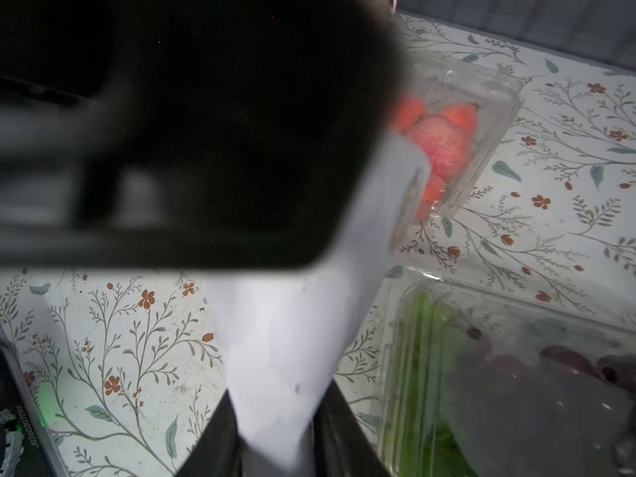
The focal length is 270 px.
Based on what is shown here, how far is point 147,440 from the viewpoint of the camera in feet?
0.703

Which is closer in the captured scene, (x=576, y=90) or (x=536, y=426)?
(x=536, y=426)

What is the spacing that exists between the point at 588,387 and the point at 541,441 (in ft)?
0.148

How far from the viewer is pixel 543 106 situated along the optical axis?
38.0cm

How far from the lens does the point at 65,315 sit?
0.849ft

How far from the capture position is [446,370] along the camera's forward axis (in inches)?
7.93

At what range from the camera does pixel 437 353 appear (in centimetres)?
20.6

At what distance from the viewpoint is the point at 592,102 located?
38.0 cm

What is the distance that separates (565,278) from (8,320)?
1.877 feet

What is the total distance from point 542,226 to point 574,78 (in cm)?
24.0

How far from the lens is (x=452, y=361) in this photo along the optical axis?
0.666 feet

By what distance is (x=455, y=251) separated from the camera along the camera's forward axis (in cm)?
29.1

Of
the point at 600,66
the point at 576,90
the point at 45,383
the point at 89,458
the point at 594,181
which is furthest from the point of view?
the point at 600,66

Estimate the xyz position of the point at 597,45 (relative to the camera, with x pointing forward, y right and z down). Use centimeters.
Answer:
(42.4, 38.8, -25.3)

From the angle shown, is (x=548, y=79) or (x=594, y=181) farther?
(x=548, y=79)

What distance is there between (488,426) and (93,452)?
305mm

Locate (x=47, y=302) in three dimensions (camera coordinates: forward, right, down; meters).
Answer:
(0.265, -0.303, 0.067)
